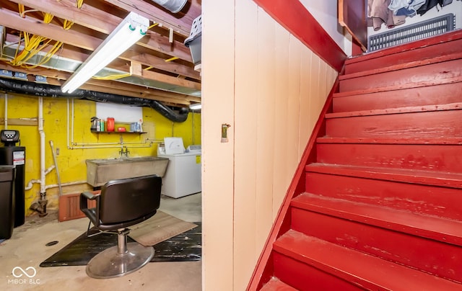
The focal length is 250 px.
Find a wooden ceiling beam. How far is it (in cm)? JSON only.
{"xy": [128, 60], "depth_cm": 235.9}
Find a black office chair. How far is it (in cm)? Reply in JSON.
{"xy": [118, 217], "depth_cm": 199.6}
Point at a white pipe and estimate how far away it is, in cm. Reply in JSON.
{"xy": [42, 145], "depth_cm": 326.7}
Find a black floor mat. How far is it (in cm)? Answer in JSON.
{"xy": [106, 240], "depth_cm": 252.9}
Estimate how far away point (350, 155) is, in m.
1.59
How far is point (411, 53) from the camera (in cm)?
191.6
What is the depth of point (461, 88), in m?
1.48
